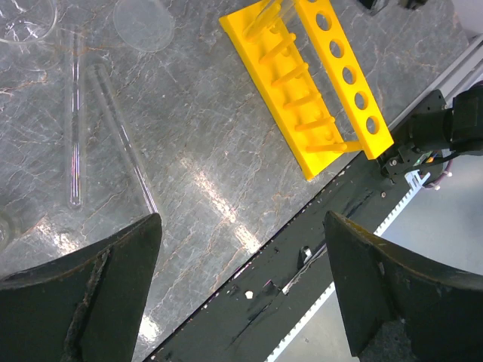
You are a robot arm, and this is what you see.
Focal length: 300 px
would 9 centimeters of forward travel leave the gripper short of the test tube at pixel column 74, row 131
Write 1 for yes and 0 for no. 1
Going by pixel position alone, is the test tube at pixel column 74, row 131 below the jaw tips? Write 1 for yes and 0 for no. 0
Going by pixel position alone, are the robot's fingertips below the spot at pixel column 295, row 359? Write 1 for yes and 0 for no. 0
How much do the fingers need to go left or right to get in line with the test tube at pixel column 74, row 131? 169 millimeters to the left
